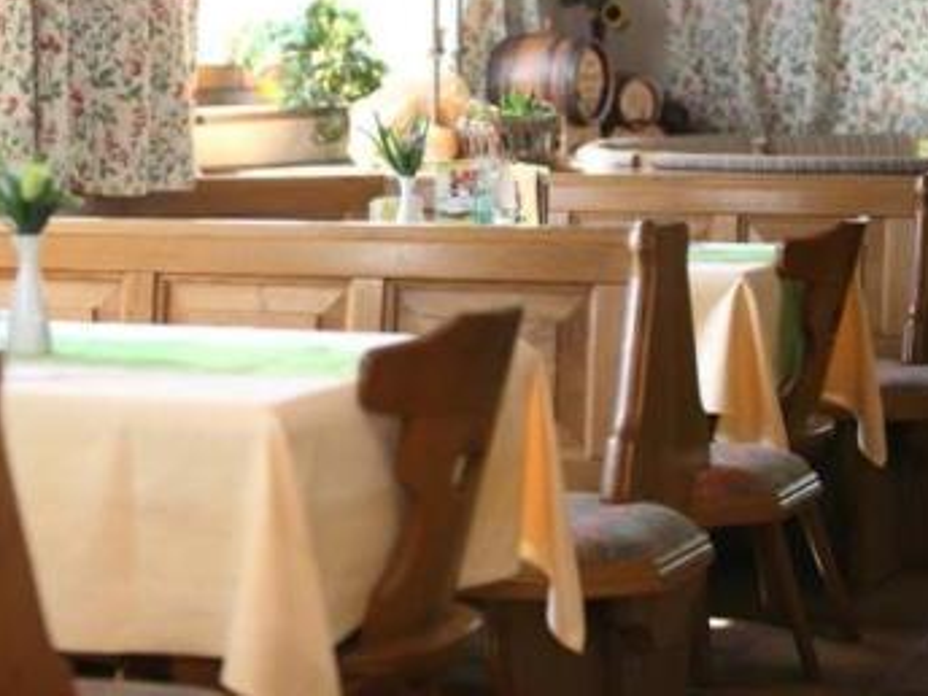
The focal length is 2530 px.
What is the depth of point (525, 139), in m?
8.59
